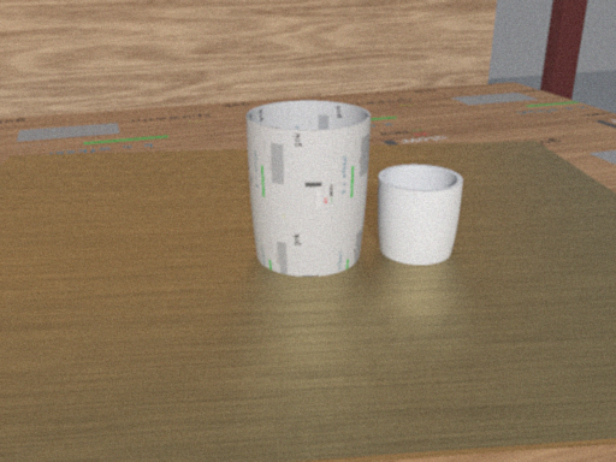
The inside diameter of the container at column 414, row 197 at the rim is 4 centimeters.
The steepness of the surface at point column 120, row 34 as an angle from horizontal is 90 degrees.
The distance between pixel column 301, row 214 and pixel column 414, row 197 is 6 centimeters.
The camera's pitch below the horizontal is 24 degrees.
